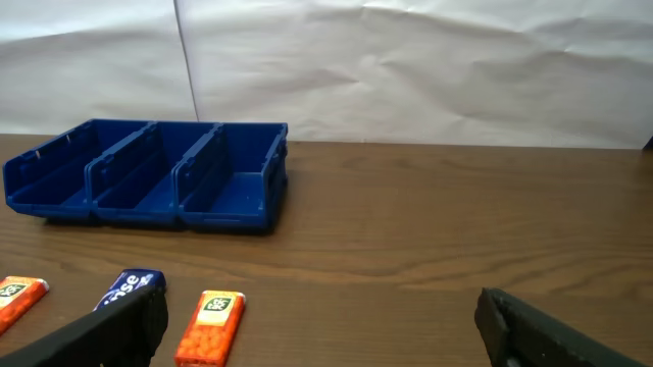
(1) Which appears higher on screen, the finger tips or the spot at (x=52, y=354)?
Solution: the finger tips
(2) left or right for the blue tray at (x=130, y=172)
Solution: left
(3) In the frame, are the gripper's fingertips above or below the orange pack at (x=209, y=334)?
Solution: above
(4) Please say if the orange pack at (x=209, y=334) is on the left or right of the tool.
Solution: left
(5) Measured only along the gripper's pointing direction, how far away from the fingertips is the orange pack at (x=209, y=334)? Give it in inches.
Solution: 2.8 in
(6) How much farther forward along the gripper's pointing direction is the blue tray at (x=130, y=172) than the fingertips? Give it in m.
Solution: 0.260 m
